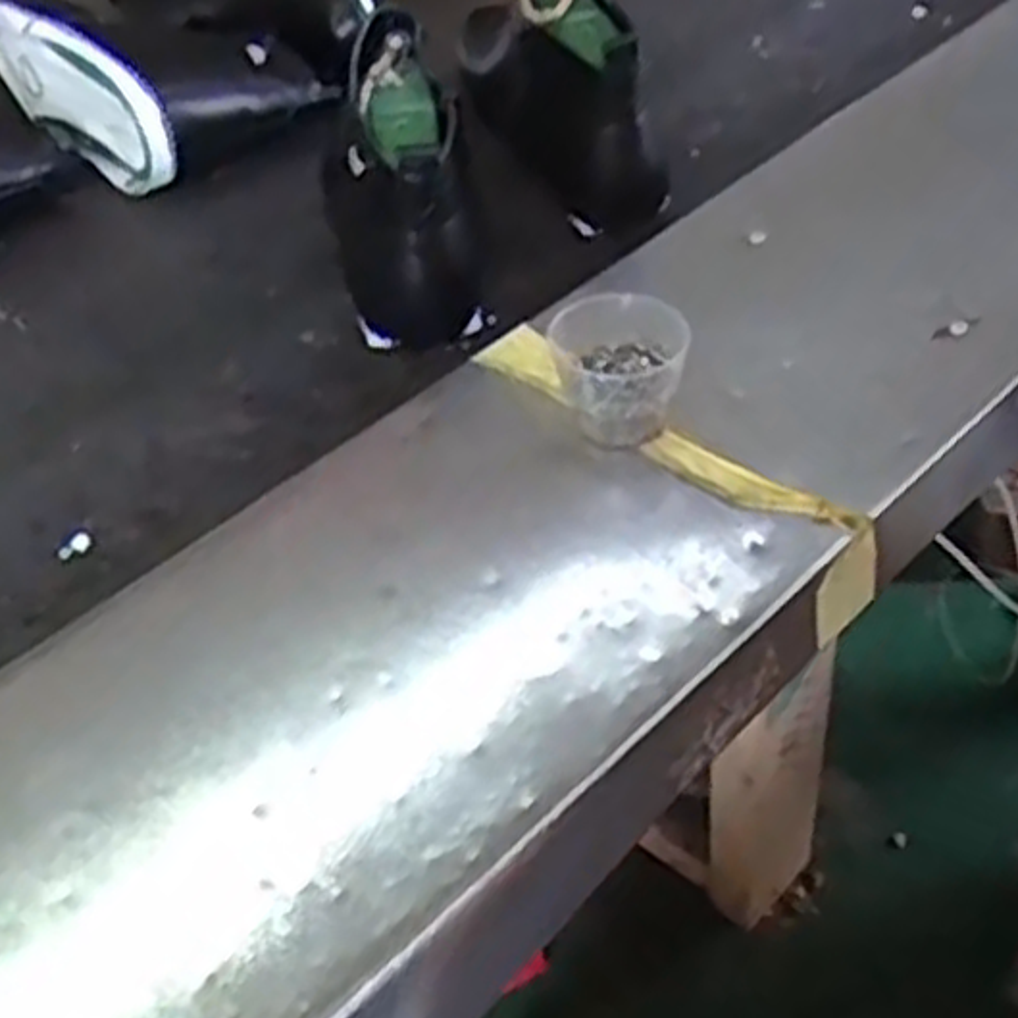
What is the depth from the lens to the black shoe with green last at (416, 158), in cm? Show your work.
Edge pixels: (376, 8), (447, 343)
Real size across the view ≈ 19.8 cm
Size in the image = √((447 − 376)² + (343 − 8)²) = 342 px
Focal length ≈ 1300 px
Depth = focal length × real size ÷ size in the image = 1300 × 19.8 ÷ 342 = 75.3 cm
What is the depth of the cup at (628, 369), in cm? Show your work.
Edge pixels: (619, 292), (619, 447)
Real size across the view ≈ 7.4 cm
Size in the image = 447 − 292 = 155 px
Depth = focal length × real size ÷ size in the image = 1300 × 7.4 ÷ 155 = 62.1 cm
